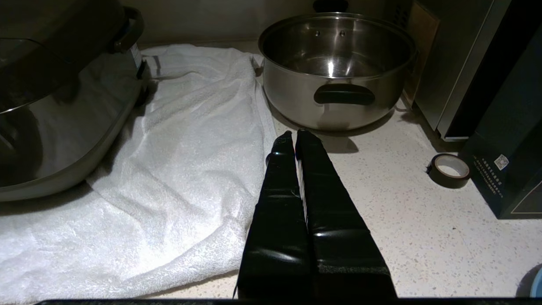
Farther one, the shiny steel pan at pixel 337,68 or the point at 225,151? the shiny steel pan at pixel 337,68
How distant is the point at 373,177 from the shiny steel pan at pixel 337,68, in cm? approx. 25.4 cm
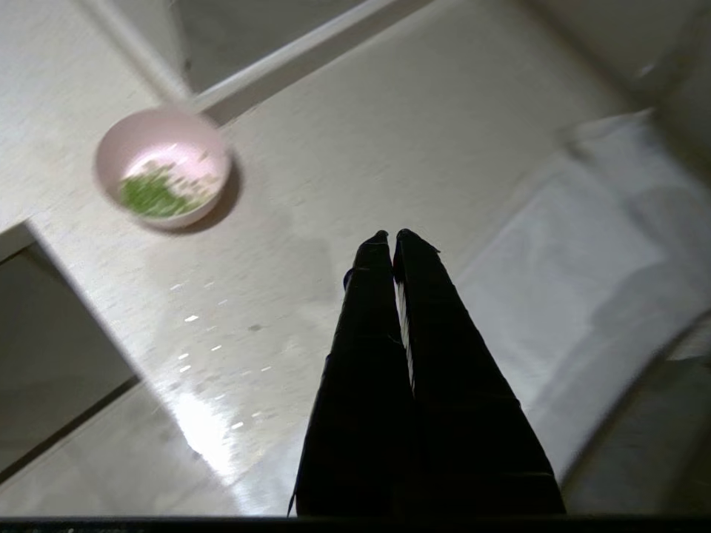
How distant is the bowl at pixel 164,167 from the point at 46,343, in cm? approx. 38.6 cm
